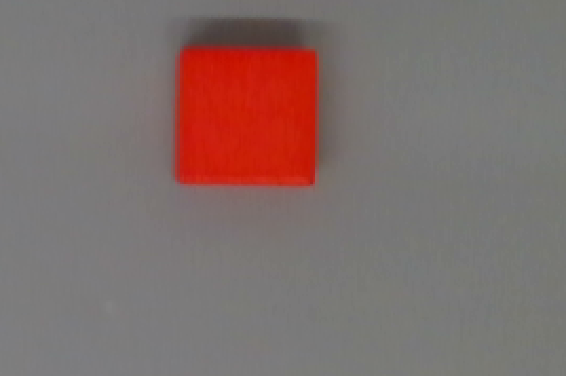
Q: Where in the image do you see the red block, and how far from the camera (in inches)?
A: (248, 115), 16.3 in
